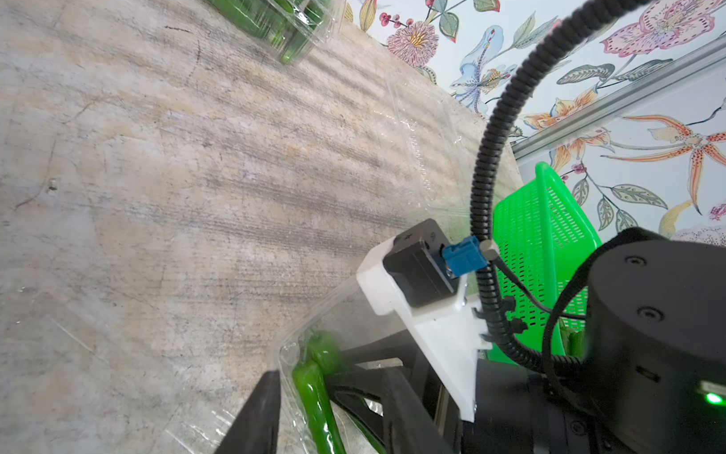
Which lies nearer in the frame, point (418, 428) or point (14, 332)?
point (418, 428)

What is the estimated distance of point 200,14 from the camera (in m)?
0.26

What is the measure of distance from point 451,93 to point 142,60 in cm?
55.2

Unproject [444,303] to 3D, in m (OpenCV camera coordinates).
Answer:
(0.034, 0.030, 0.132)

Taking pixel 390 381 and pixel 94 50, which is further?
pixel 94 50

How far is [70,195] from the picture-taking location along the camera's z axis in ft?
0.52

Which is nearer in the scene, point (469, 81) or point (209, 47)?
point (209, 47)

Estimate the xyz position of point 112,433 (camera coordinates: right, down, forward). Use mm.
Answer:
(-130, 100, 145)

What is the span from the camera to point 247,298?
0.21m

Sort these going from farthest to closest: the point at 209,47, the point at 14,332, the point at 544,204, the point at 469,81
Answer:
the point at 469,81 > the point at 544,204 > the point at 209,47 > the point at 14,332

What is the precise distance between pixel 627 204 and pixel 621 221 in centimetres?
3.4

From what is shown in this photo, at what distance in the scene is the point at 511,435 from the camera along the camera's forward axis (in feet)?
0.50

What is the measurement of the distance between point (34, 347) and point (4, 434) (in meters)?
0.03

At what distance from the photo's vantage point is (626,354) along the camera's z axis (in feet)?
0.36

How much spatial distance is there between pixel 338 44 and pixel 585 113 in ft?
2.06

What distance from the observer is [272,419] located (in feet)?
0.27

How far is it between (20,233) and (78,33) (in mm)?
138

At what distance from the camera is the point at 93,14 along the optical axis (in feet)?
0.64

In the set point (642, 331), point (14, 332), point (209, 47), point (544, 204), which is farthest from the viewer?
point (544, 204)

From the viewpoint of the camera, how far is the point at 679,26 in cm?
56.0

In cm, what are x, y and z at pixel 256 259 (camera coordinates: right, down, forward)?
(-8.4, 2.3, 22.8)

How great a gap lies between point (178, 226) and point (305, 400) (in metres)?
0.14

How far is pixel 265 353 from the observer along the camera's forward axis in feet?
0.69
